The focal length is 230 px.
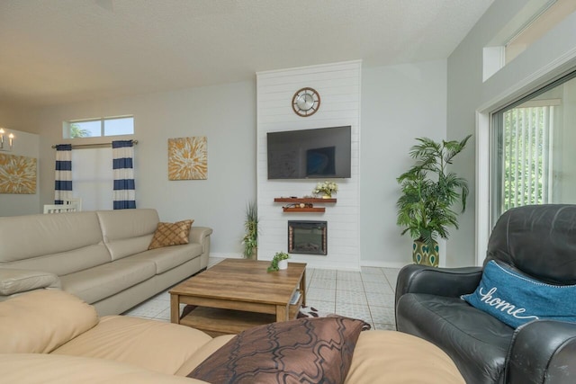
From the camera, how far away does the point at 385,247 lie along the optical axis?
3355 millimetres

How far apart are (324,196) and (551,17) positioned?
2579 mm

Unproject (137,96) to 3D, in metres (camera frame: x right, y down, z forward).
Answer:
(-2.83, -1.79, 4.25)

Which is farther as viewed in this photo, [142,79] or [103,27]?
[142,79]

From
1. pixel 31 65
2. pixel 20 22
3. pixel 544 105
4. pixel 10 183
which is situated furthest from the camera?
pixel 10 183

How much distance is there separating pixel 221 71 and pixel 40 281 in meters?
3.22

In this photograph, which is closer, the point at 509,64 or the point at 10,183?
the point at 509,64

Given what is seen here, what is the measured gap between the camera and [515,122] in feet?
6.85

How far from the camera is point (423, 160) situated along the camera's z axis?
3.17 m

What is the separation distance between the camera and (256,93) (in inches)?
148

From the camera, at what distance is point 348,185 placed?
3266 millimetres

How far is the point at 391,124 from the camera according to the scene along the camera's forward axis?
3.32m

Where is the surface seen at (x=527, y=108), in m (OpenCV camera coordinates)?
(2.05, -0.71, 1.93)

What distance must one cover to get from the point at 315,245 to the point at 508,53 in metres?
3.02

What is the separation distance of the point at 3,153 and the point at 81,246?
4108 mm

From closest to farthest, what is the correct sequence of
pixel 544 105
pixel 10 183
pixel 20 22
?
pixel 544 105 → pixel 20 22 → pixel 10 183

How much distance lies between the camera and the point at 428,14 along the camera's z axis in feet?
7.77

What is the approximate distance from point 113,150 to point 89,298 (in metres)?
3.36

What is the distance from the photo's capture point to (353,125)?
323 cm

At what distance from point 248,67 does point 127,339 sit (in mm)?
3466

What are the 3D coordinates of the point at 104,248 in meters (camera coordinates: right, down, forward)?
(-1.95, 0.60, 2.41)

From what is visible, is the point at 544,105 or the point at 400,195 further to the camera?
the point at 400,195

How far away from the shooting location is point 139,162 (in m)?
4.28
